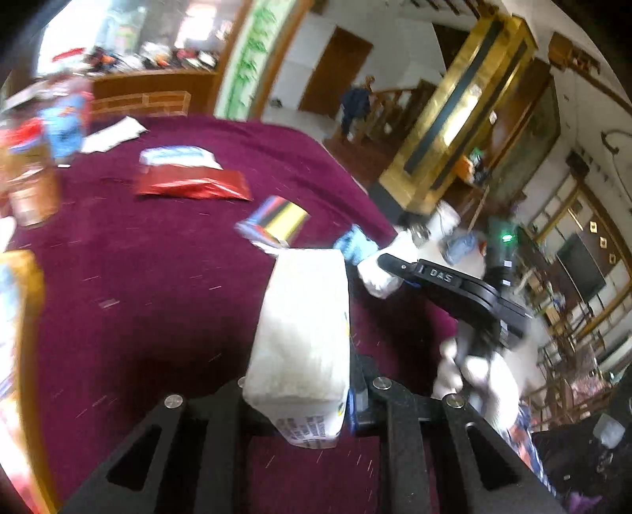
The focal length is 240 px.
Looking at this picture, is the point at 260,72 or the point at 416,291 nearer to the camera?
the point at 416,291

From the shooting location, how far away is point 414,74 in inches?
133.90

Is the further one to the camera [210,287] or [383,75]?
[383,75]

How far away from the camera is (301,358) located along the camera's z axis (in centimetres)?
6.5

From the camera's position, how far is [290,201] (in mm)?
401

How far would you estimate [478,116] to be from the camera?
134.2 centimetres

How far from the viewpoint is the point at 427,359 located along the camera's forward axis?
28.5cm

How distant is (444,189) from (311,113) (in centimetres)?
335.5

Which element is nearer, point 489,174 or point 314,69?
point 489,174

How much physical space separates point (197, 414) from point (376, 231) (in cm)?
41.3

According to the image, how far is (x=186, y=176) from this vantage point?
0.307 m

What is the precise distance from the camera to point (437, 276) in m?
0.205

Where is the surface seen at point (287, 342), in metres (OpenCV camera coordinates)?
(-0.007, 0.021, 0.069)

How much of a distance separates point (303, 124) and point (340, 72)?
5.426 feet

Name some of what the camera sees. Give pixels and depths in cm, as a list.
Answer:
- white tissue pack [304,324]: 7.4 cm
- maroon tablecloth [157,276]: 21.9 cm

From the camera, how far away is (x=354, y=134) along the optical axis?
303.2 centimetres

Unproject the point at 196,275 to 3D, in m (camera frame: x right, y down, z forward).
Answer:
(-0.125, 0.003, 0.242)

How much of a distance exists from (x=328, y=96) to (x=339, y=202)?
476.3cm
